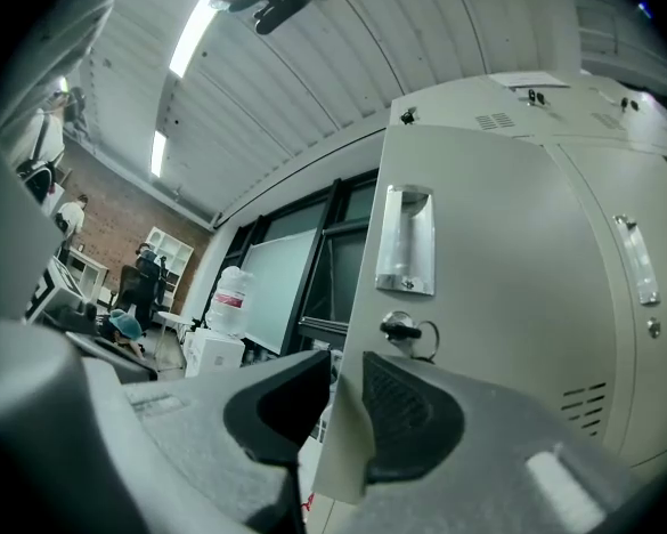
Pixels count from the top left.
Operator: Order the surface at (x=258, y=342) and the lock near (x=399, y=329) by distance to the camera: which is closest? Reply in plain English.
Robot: It's the lock near (x=399, y=329).
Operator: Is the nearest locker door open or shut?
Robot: The nearest locker door is open.
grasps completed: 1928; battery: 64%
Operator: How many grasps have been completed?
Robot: 1928 grasps
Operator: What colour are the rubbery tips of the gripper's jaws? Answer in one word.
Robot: Black
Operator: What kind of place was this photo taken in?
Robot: It was taken indoors, in a workspace that looks like an office or workshop.
